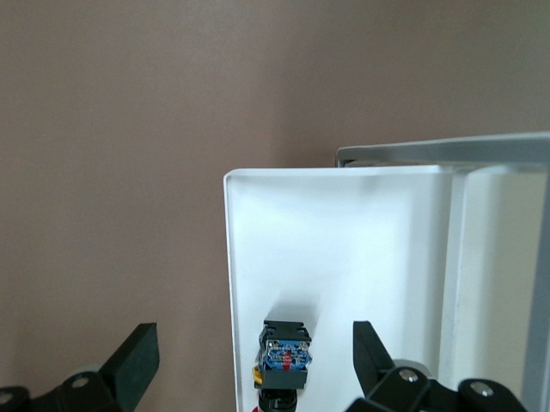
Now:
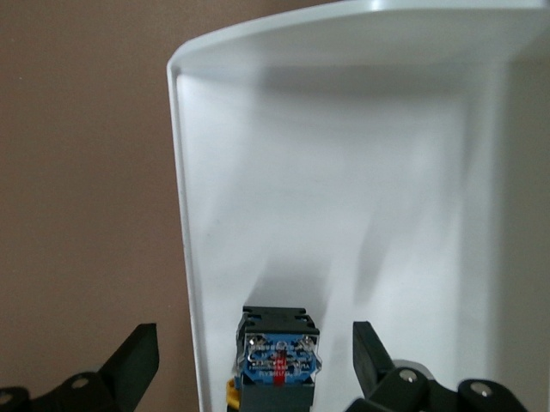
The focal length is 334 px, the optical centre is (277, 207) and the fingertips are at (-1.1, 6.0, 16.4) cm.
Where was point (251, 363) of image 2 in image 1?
[270, 357]
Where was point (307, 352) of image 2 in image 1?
[303, 351]
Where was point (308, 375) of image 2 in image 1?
[303, 365]
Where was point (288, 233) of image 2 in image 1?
[294, 276]
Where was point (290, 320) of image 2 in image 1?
[294, 331]
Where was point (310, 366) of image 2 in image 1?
[305, 360]
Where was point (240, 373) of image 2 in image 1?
[262, 363]
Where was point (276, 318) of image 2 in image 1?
[285, 329]
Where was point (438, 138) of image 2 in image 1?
[395, 216]
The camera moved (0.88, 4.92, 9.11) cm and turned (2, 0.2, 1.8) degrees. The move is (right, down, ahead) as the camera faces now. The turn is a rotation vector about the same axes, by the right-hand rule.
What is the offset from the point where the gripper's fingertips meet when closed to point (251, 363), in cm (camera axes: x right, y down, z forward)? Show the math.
In image 1: (270, 357)
Lens distortion: small
Corrected for the turn = (270, 357) rotated by (-2, -0.2, -1.8) degrees = (274, 371)
Disparity in x = 274 - 251 = 23 px
Pixels from centre = 274 - 277 = -3 px
Depth = (focal length * move right - pixels from centre * move ahead) / disparity = (334 * 0.88 - (-3) * 9.11) / 23 = (293.92 - (-27.33)) / 23 = 321.25 / 23 = 14.0 cm
Right of the camera = (x - centre x) * depth / focal length = (251 - 277) * 14.0 / 334 = -1.1 cm
Down from the camera = (y - centre y) * depth / focal length = (363 - 207) * 14.0 / 334 = 6.5 cm
Offset = (right, down, depth) - fingertips = (-1.1, 6.5, 14.0) - (-1.1, 6.0, 16.4) = (0.0, 0.5, -2.4) cm
Would the fingertips close on that exact spot? yes
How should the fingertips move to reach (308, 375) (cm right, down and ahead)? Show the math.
In image 1: (303, 365)
Lens distortion: small
Corrected for the turn = (303, 365) rotated by (-2, -0.2, -1.8) degrees = (307, 379)
Disparity in y = 379 - 375 = 4 px, too small to triangulate
Depth by eye ≈ 14.6 cm
Right of the camera = (x - centre x) * depth / focal length = (308 - 277) * 14.6 / 334 = 1.4 cm
Down from the camera = (y - centre y) * depth / focal length = (375 - 207) * 14.6 / 334 = 7.3 cm
Offset = (right, down, depth) - fingertips = (1.4, 7.3, 14.6) - (-1.1, 6.0, 16.4) = (2.5, 1.3, -1.8) cm
Would the fingertips close on that exact spot? maybe
